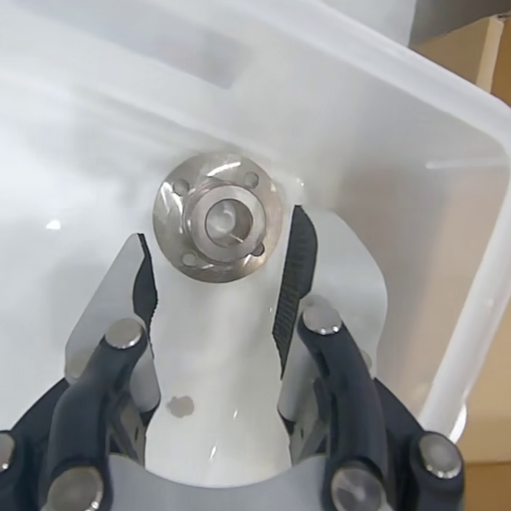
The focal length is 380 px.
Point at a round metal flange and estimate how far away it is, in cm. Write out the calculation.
Position in the image: (216, 212)
Edges: (217, 153), (217, 282)
Apparent span = 282 - 153 = 129 px
Physical span ≈ 5.5 cm
Distance = focal length · physical span / apparent span = 380 · 5.5 / 129 = 16.2 cm
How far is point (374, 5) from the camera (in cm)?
17.7
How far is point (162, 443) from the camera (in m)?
0.18
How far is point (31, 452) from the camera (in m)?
0.07
